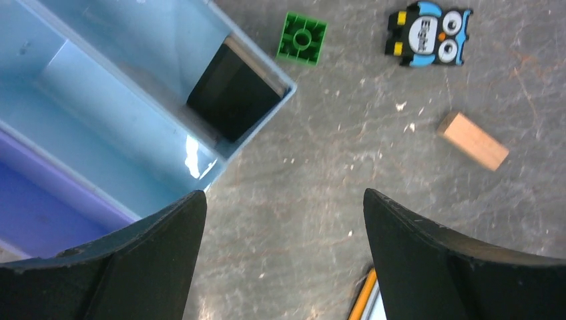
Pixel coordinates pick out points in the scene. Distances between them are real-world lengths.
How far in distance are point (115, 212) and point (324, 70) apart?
0.240 m

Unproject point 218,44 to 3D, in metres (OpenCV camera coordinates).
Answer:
(-0.060, -0.101, 0.249)

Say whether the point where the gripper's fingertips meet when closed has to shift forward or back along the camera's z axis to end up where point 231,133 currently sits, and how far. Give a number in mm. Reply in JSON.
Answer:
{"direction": "forward", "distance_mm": 102}

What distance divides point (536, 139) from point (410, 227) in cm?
31.6

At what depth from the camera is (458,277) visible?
0.066m

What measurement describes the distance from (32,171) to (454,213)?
423mm

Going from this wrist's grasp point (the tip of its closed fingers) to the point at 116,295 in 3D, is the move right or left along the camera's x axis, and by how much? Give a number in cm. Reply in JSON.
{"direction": "left", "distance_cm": 4.0}

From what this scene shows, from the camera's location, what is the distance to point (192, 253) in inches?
4.90

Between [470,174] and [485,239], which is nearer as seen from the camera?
[470,174]

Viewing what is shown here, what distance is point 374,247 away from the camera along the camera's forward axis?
0.430 feet

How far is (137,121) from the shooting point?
0.257m

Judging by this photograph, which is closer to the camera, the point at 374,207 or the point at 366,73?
the point at 374,207

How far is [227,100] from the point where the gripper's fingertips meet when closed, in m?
0.111

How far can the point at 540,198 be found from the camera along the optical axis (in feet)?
1.068

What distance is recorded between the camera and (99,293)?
2.51 inches

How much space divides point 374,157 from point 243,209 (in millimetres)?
142

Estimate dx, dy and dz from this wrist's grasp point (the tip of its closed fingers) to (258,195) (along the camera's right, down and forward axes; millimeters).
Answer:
(-27, 16, 140)

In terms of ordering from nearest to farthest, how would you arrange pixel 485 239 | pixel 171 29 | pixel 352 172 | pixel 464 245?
1. pixel 464 245
2. pixel 171 29
3. pixel 352 172
4. pixel 485 239

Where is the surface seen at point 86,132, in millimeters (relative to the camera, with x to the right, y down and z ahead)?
(-174, -25, 248)

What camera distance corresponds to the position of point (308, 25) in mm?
222

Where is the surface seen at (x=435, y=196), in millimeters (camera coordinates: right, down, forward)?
(160, 38, 311)

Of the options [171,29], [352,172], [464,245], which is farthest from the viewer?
[352,172]

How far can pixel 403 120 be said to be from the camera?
0.938 ft

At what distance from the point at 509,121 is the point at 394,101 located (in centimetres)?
13.0

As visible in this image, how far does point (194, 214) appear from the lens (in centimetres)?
12.7

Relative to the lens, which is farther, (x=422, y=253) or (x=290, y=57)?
(x=290, y=57)

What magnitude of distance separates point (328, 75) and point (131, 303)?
238 mm
